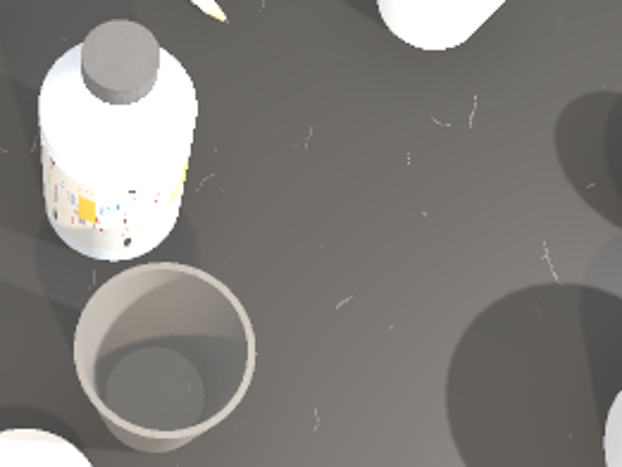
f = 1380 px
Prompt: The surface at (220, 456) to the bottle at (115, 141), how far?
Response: A straight line from the surface at (220, 456) to the bottle at (115, 141) would be 16.1 cm long.

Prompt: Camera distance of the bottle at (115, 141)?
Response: The camera depth at the bottle at (115, 141) is 53.6 cm.

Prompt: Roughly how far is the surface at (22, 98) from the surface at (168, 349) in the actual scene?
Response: Measured in 3D, the distance from the surface at (22, 98) to the surface at (168, 349) is 14.4 cm.

